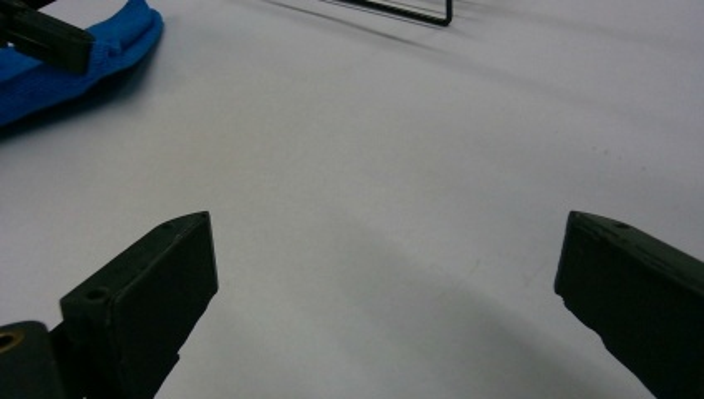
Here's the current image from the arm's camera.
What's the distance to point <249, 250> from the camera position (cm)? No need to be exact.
Looks like 17 cm.
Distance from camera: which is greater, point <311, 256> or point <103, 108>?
Point <103, 108>, I'd say.
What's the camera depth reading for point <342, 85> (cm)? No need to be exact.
I'd estimate 23 cm.
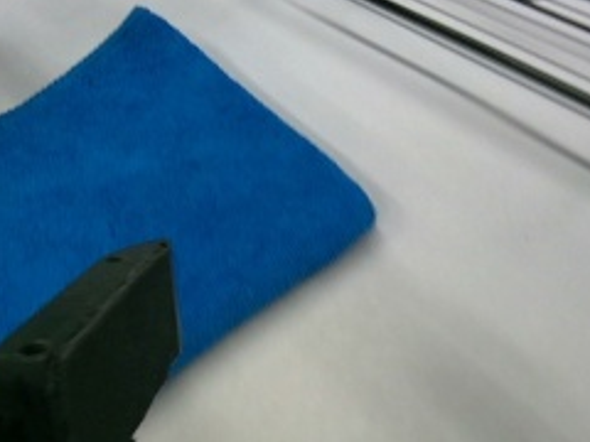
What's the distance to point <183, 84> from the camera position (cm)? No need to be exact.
Looks like 24 cm.
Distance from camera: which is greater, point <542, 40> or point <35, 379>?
Point <542, 40>, I'd say.
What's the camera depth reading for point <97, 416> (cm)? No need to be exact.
I'd estimate 7 cm.
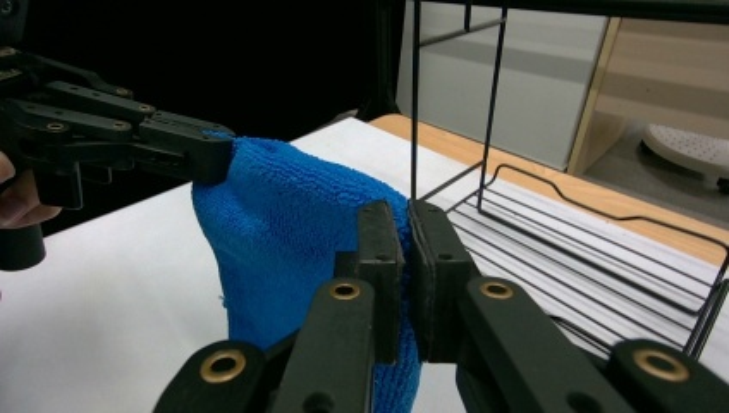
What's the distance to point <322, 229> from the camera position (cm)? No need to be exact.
Looks like 13 cm.
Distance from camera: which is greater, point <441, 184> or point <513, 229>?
Point <441, 184>, I'd say.
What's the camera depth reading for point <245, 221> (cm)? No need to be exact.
I'd estimate 17 cm.
